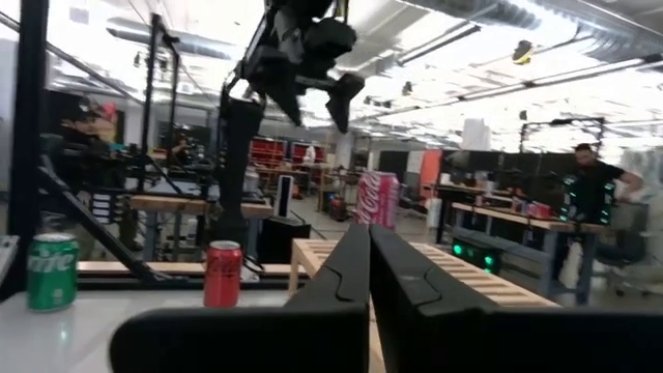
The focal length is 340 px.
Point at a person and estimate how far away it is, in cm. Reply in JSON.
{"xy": [592, 192], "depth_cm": 318.3}
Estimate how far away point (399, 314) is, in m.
0.070
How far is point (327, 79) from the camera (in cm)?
47.4
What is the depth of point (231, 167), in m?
0.683
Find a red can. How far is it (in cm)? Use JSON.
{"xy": [377, 199], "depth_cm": 51.8}
